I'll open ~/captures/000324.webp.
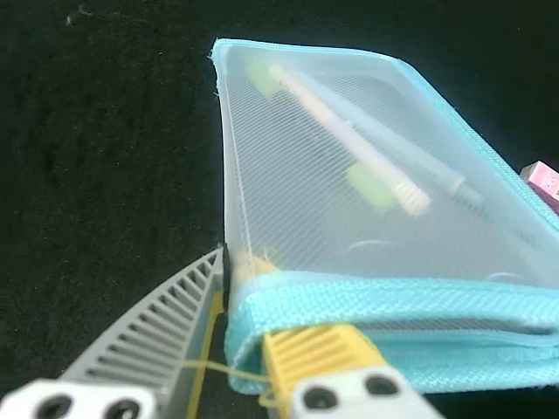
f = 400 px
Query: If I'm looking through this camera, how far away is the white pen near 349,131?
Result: 21.5 cm
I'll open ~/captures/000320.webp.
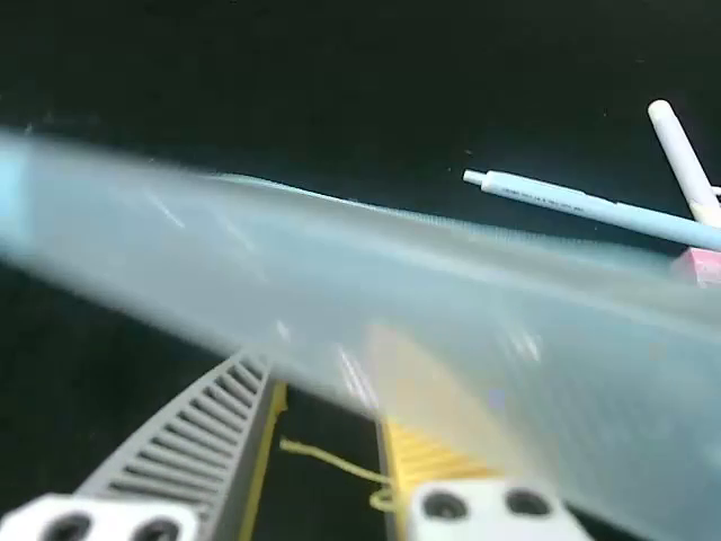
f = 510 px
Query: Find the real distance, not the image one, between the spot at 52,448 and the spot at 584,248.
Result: 23.8 cm
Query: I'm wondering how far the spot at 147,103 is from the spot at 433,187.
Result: 16.8 cm
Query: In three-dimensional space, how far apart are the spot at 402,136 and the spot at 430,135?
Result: 1.6 cm
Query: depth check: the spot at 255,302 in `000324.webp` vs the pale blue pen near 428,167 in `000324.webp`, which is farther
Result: The pale blue pen near 428,167 in `000324.webp`
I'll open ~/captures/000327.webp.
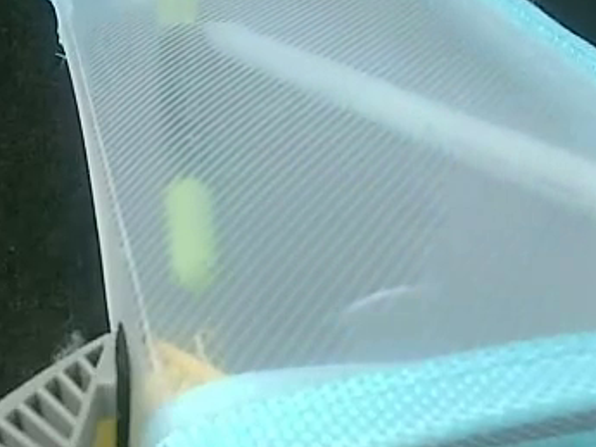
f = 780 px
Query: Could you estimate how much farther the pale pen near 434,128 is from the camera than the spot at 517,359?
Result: 12.0 cm
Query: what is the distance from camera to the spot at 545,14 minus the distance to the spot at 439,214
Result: 7.3 cm
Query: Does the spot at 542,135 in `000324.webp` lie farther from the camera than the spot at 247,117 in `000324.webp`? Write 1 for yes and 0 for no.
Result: 1
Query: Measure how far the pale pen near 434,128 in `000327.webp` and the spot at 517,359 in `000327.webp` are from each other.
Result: 13.0 cm
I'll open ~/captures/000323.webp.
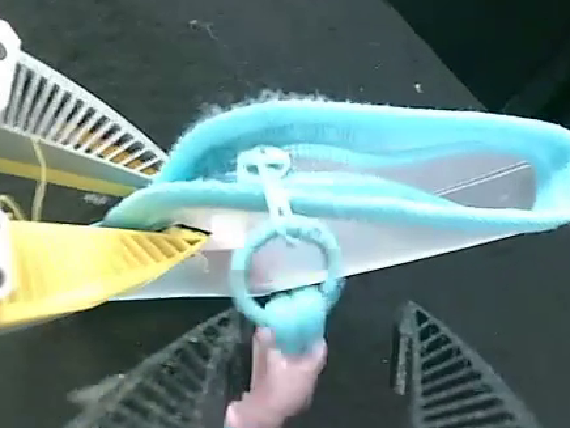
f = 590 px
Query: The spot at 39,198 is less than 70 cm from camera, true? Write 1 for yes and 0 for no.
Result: 1
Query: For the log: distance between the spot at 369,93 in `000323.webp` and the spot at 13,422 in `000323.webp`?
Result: 31.4 cm
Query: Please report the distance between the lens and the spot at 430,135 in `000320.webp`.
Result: 28.3 cm
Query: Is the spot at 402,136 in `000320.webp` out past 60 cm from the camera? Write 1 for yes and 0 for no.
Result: 0
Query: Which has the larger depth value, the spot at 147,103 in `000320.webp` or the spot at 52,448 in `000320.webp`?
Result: The spot at 147,103 in `000320.webp`
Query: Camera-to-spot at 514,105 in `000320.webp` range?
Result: 30.0 cm
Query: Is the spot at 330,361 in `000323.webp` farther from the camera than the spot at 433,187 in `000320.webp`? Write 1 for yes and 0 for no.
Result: 1
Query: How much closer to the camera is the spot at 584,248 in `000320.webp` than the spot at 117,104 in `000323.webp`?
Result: 12.5 cm
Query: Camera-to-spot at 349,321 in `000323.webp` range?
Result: 34.3 cm
